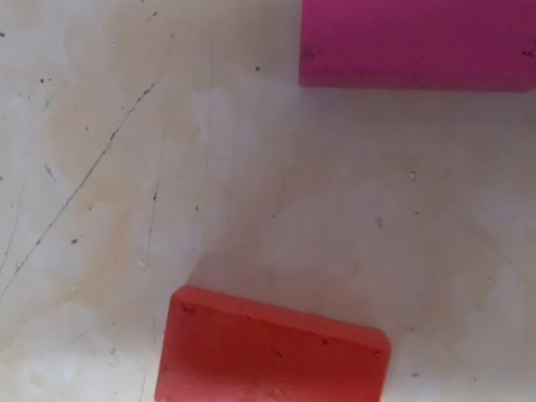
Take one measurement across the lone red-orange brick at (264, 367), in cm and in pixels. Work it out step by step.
Actual size ~ 6.0 cm
Endpoints: (163, 343), (381, 395)
Apparent size = sqrt((381 - 163)**2 + (395 - 343)**2) = 224 px
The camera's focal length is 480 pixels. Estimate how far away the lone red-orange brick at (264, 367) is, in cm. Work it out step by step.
Depth = focal length * actual size / apparent size = 480 * 6.0 / 224 = 12.9 cm
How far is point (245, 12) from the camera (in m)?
0.135
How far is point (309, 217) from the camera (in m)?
0.139
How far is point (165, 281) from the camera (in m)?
0.147
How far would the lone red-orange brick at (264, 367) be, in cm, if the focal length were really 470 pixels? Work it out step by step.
Depth = focal length * actual size / apparent size = 470 * 6.0 / 224 = 12.6 cm
